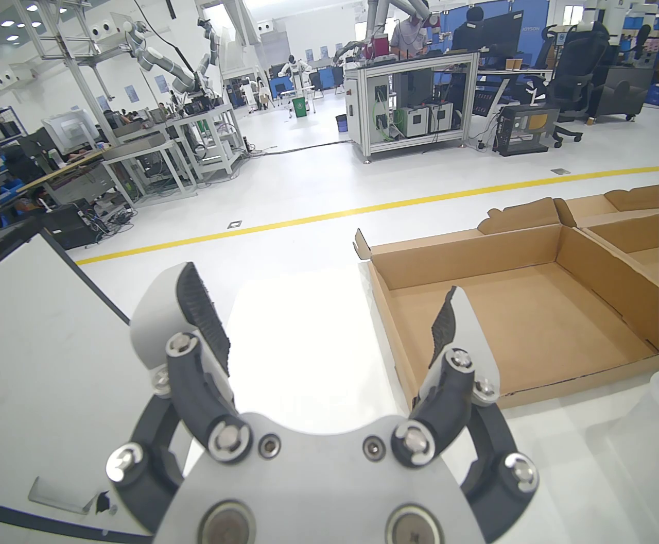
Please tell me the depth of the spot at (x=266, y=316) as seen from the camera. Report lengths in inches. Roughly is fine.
Approx. 16 in
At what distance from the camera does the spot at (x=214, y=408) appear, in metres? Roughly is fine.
Approx. 0.07 m
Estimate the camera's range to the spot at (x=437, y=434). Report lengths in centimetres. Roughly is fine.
Approx. 6 cm
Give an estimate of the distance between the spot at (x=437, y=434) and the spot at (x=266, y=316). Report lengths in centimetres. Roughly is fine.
Approx. 37 cm
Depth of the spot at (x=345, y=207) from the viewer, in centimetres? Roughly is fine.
Approx. 213 cm
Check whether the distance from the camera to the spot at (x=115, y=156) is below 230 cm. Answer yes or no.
No
